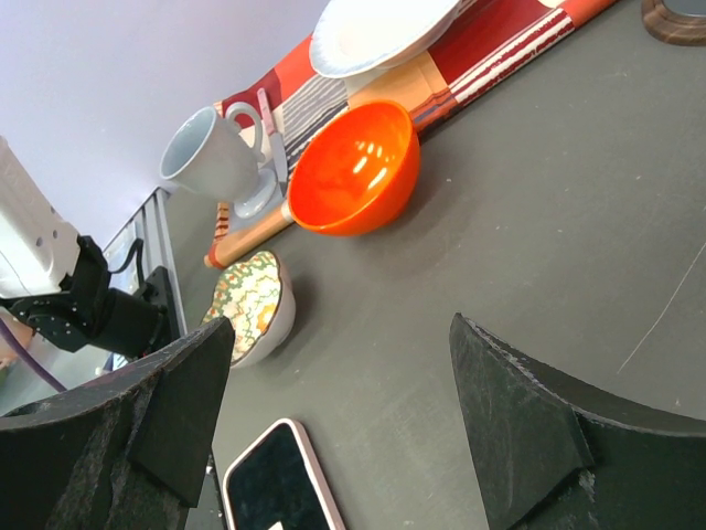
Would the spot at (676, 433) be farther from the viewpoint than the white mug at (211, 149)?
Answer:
No.
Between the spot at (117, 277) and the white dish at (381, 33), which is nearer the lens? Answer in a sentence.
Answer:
Of the two, the white dish at (381, 33) and the spot at (117, 277), the one nearest the camera is the white dish at (381, 33).
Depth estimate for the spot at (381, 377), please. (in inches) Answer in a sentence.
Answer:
The estimated depth of the spot at (381, 377) from the camera is 11.1 in.
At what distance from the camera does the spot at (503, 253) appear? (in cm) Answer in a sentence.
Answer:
The spot at (503, 253) lies at roughly 26.9 cm from the camera.
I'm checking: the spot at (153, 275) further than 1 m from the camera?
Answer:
No.
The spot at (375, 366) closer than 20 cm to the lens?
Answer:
No.
